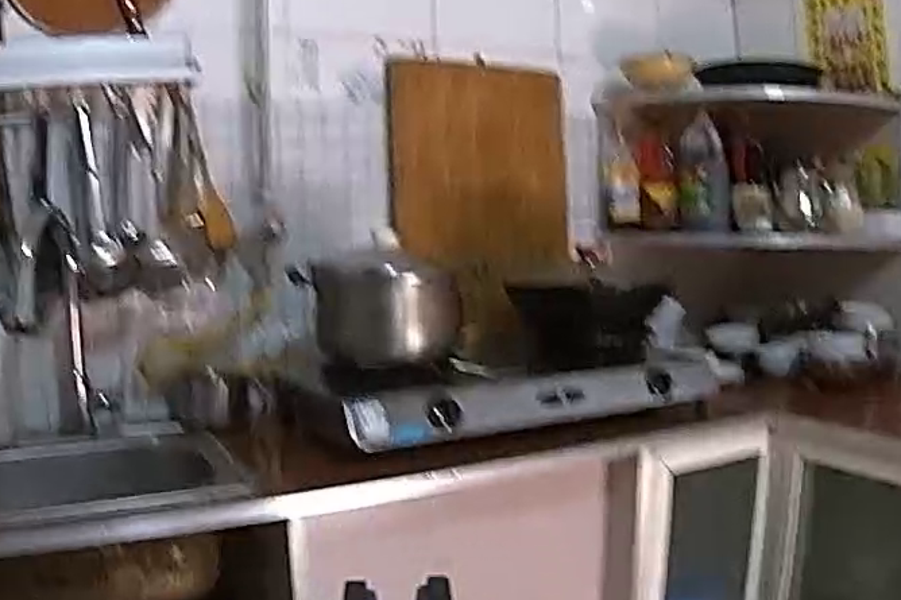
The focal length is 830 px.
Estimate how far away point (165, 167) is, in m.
1.433
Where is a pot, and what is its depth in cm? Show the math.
Location: (383, 306)
Opposite edges: (316, 324), (458, 292)
Span in the image = √((458 − 316)² + (324 − 292)²) = 146 px
Real span ≈ 23.1 cm
Distance from the camera = focal length × real span / span in the image = 830 × 23.1 / 146 = 131.3 cm
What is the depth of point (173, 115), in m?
1.425
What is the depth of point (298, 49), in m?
1.542
